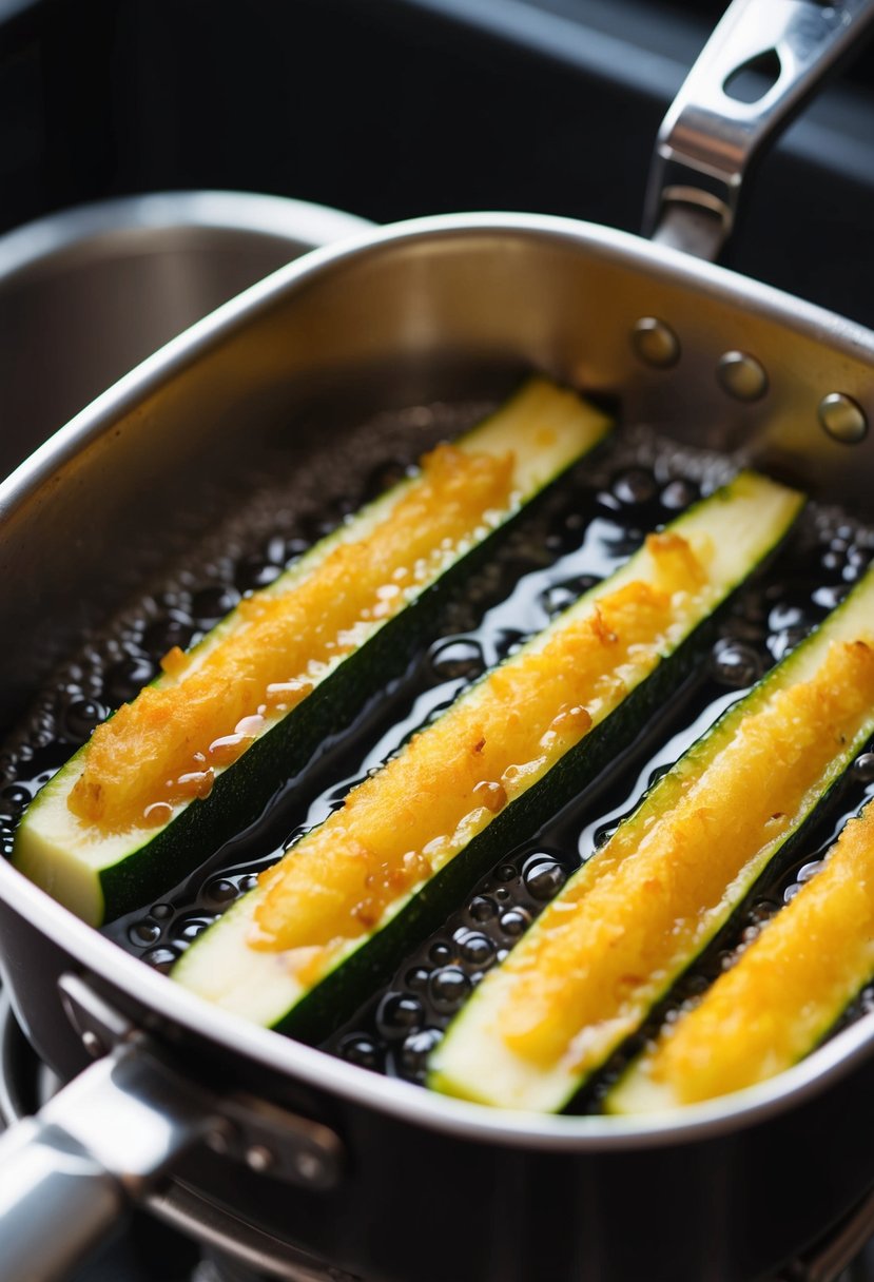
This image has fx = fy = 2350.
distance camera to the zucchini spear seen at (481,775) (inches) ... 15.7
3D dist the spot at (408,1029) to the zucchini spear seen at (481,775) (inches) ... 1.8
the spot at (408,1029) depth value (inches) ... 14.8
straight-line distance the spot at (496,1057) to the spot at (254,841) (inches) ... 2.6
lens-to-spot at (646,991) distance (inches) ... 14.6
